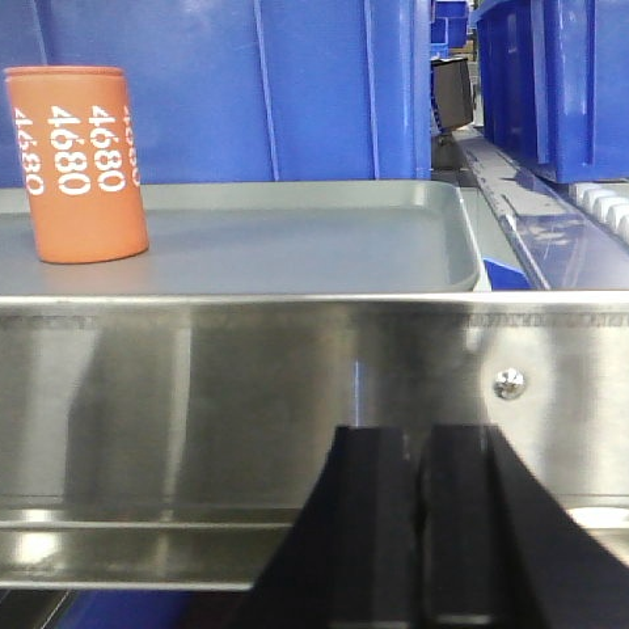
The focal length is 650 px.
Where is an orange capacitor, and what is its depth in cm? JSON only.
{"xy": [76, 165], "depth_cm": 26.5}
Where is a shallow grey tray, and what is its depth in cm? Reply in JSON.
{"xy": [320, 241], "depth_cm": 32.8}
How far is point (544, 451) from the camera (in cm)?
17.7
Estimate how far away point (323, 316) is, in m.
0.179
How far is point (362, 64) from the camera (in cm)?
39.9
